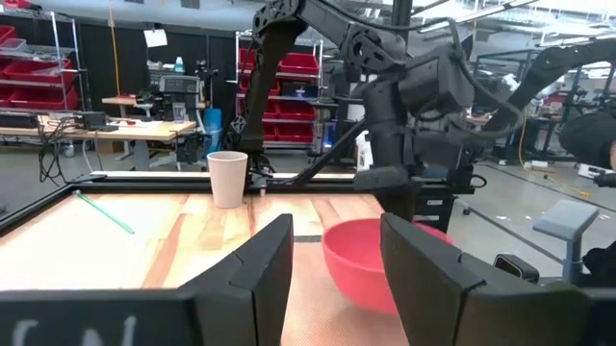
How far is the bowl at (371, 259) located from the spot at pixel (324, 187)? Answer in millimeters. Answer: 400
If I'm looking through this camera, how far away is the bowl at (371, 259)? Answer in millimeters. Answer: 409
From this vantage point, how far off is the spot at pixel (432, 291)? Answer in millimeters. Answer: 70
